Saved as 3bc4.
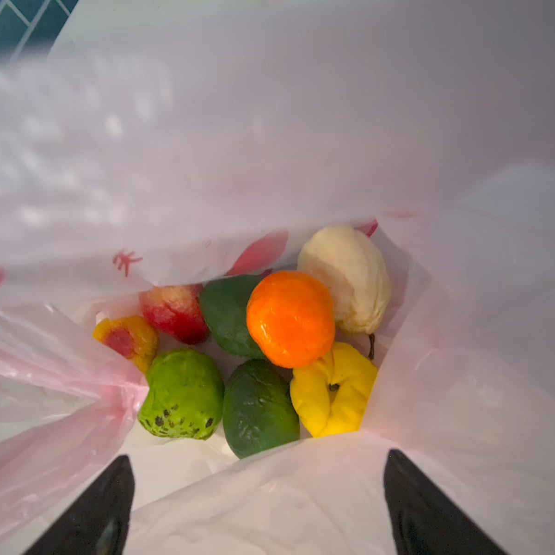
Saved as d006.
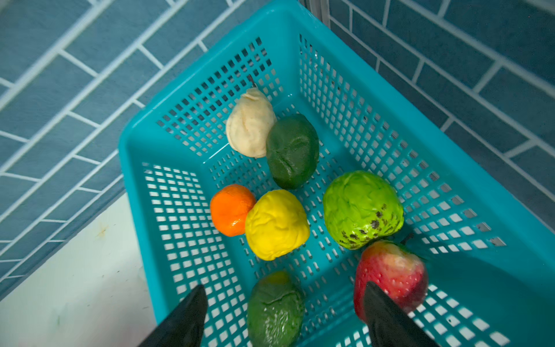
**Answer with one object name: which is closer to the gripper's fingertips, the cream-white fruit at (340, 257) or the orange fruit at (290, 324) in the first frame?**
The orange fruit

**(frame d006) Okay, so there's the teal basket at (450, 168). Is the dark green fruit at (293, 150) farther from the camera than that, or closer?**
Farther

